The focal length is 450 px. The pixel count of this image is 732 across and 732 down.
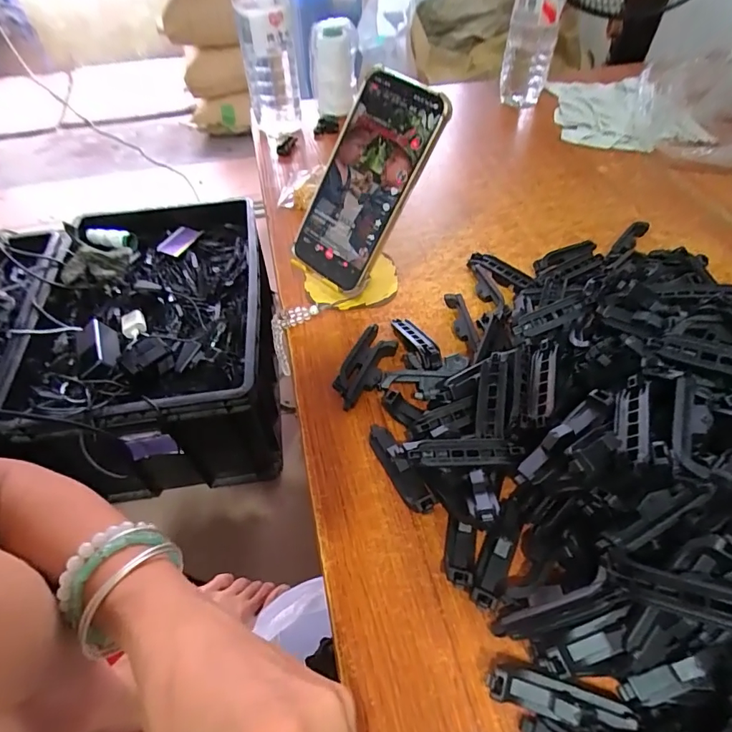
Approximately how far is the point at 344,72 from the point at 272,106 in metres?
0.119

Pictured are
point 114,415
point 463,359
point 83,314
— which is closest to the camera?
point 463,359

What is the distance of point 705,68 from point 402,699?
936mm

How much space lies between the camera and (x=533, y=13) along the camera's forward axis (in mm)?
641

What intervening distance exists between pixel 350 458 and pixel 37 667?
20.0cm

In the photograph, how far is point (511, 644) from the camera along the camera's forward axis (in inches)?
9.99

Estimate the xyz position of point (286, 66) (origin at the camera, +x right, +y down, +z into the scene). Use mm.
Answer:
(-106, -397, 601)

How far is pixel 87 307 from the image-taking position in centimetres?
93.7

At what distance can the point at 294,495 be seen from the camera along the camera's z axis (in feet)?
3.026

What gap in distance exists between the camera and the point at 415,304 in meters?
0.435

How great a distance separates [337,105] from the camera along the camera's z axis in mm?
706

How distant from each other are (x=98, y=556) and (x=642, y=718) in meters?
0.288

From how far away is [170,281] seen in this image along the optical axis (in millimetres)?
988

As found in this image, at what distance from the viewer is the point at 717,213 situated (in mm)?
526

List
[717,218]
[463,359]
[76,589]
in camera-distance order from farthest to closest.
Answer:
1. [717,218]
2. [463,359]
3. [76,589]

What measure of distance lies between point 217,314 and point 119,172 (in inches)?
52.55

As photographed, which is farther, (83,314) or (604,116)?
(83,314)

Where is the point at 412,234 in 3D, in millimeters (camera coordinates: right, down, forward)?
(52, -146, 504)

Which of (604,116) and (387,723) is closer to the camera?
(387,723)

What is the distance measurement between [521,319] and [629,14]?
795mm

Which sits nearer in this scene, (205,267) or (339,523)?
(339,523)

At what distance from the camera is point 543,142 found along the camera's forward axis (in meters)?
0.655

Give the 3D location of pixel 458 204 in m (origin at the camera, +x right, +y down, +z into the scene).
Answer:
(0.111, -0.194, 0.544)
